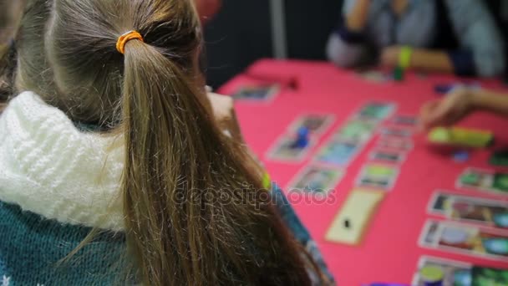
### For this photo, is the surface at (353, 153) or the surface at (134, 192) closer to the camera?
the surface at (134, 192)

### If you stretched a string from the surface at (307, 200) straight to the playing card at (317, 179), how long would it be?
5.4 cm

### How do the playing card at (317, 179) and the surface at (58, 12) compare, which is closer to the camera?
the surface at (58, 12)

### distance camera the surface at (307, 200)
108.7 cm

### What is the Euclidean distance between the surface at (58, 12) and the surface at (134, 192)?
19.8 cm

